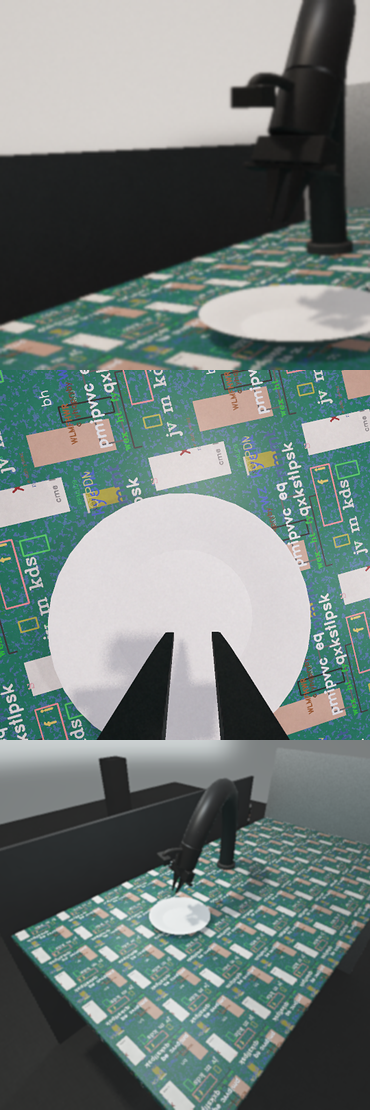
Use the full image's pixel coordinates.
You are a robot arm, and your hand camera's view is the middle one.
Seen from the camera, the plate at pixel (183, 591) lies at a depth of 25 centimeters.
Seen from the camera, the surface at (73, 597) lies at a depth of 23 centimeters.
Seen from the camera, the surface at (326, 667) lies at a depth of 26 centimeters.
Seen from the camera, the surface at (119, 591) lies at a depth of 24 centimeters.
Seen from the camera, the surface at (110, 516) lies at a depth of 23 centimeters.
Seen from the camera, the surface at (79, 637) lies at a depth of 23 centimeters.
